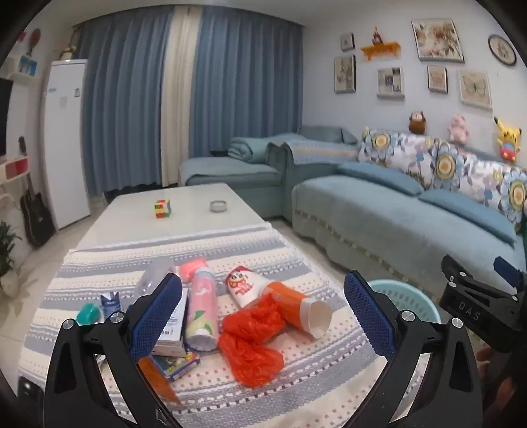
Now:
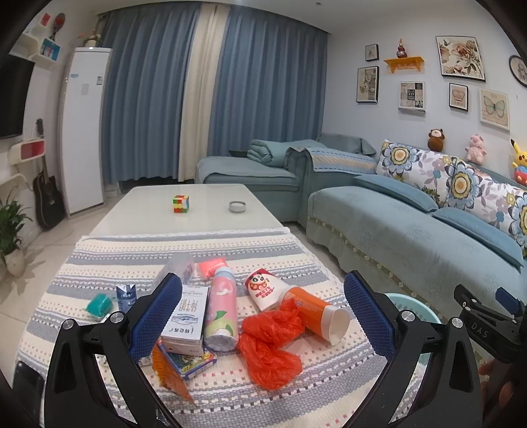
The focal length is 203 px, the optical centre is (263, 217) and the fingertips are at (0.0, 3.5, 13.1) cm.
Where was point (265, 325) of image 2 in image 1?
[242, 322]
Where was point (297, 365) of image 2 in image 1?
[278, 360]
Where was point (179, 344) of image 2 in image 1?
[160, 345]
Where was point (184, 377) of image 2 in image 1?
[169, 378]
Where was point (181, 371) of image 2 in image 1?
[165, 372]
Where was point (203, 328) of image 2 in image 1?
[183, 328]
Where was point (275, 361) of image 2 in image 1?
[256, 358]
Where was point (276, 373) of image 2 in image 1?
[258, 370]
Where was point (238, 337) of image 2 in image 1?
[218, 336]
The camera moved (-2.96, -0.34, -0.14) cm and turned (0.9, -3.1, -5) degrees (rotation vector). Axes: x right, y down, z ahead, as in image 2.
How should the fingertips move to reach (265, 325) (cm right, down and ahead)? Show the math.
Same point in image 1: (242, 322)
Lens distortion: too large to triangulate
Depth by eye ≈ 25.3 cm
Right of the camera ≈ 0.2 cm
Down from the camera ≈ 15.0 cm
From the fingertips = (right, down, depth) - fingertips = (0.2, 15.0, 25.3) - (0.0, 3.5, 13.1) = (0.2, 11.5, 12.2) cm
Between the fingers? no
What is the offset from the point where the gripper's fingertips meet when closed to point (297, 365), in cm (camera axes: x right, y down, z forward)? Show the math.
Same point in image 1: (278, 360)
Lens distortion: too large to triangulate
Depth by eye ≈ 21.1 cm
Right of the camera ≈ 4.4 cm
Down from the camera ≈ 19.2 cm
From the fingertips = (right, down, depth) - fingertips = (4.4, 19.2, 21.1) - (0.0, 3.5, 13.1) = (4.4, 15.7, 8.0) cm
Between the fingers? no
